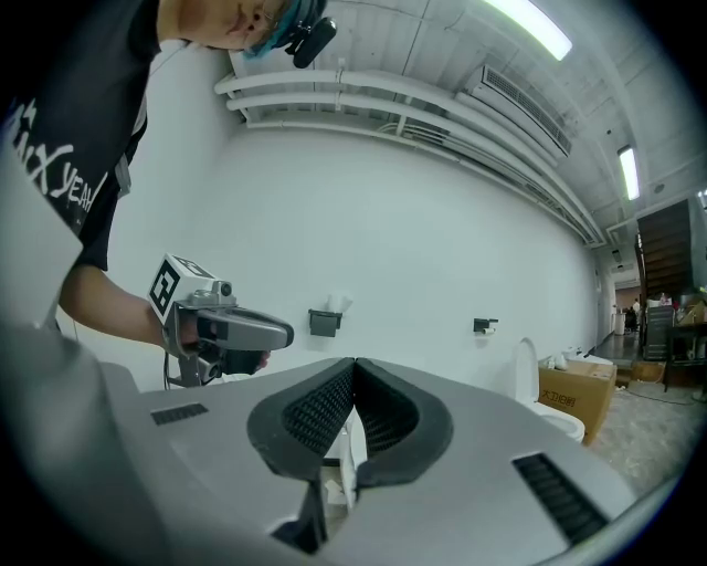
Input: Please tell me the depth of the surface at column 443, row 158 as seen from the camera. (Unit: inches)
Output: Approx. 53.5 inches.
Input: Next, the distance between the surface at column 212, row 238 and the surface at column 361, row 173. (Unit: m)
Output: Approx. 1.208 meters.
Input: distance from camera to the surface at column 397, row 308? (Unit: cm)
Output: Approx. 102.9 centimeters.
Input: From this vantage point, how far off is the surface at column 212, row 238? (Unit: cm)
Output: Approx. 94.9 centimeters.
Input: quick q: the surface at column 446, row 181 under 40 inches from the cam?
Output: No.
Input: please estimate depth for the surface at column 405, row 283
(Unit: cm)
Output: Approx. 106.7 centimeters.
